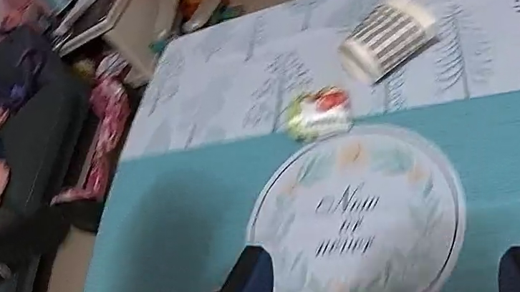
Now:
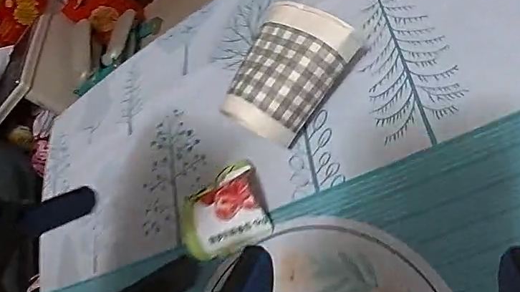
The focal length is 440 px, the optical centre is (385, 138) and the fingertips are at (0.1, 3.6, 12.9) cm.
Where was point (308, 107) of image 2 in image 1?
[396, 59]
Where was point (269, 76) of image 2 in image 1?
[379, 33]
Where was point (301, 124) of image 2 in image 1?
[386, 71]
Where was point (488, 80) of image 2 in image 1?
[509, 70]
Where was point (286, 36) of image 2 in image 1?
[394, 14]
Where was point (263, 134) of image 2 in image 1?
[361, 69]
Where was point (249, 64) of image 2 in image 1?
[365, 25]
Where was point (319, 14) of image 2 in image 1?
[419, 7]
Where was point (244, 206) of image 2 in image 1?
[336, 108]
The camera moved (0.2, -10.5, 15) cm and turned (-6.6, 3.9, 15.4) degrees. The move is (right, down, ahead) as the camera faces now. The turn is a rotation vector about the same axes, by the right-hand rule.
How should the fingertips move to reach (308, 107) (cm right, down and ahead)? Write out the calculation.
In image 1: (396, 59)
Lens distortion: small
With the camera's turn undone = (396, 59) rotated by (6.6, -3.9, -15.4) degrees = (337, 10)
Disparity in y = 10 − 107 = -97 px
Pixels from centre = 10 − 138 = -128 px
Depth = (focal length × move down − pixels from centre × move ahead) ÷ disparity = (440 × (-10.5) − (-128) × 15) ÷ (-97) = (-4620 − (-1920)) ÷ (-97) = -2700 ÷ (-97) = 27.8 cm
Right of the camera = (x − centre x) × depth ÷ focal length = (308 − 385) × 27.8 ÷ 440 = -4.9 cm
Down from the camera = (y − centre y) × depth ÷ focal length = (107 − 138) × 27.8 ÷ 440 = -2.0 cm
From the fingertips = (right, down, depth) − fingertips = (-4.9, -2.0, 27.8) − (0.1, 3.6, 12.9) = (-5.0, -5.6, 14.9) cm
Is that point where the fingertips would close? no
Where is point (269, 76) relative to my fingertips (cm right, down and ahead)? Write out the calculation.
In image 1: (379, 33)
Lens distortion: small
With the camera's turn undone = (379, 33) rotated by (6.6, -3.9, -15.4) degrees = (313, -13)
Disparity in y = -13 − 76 = -89 px
Pixels from centre = -13 − 138 = -151 px
Depth = (focal length × move down − pixels from centre × move ahead) ÷ disparity = (440 × (-10.5) − (-151) × 15) ÷ (-89) = (-4620 − (-2265)) ÷ (-89) = -2355 ÷ (-89) = 26.5 cm
Right of the camera ≈ -7.2 cm
Down from the camera ≈ -3.8 cm
From the fingertips = (right, down, depth) − fingertips = (-7.2, -3.8, 26.5) − (0.1, 3.6, 12.9) = (-7.3, -7.4, 13.6) cm
Is that point where the fingertips would close? no
